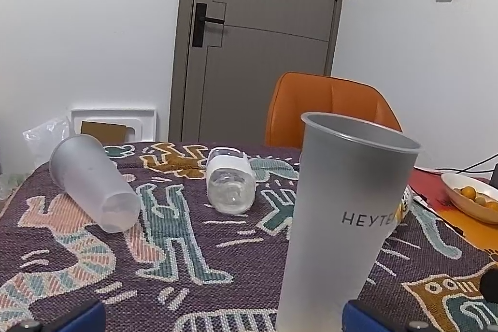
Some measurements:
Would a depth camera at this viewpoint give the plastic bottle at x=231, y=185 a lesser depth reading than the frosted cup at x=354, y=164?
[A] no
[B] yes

A

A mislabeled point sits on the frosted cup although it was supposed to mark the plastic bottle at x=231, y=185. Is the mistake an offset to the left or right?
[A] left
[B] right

B

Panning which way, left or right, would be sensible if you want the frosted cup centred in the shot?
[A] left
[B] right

B

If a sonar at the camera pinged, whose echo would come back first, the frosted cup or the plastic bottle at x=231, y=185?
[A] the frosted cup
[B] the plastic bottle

A

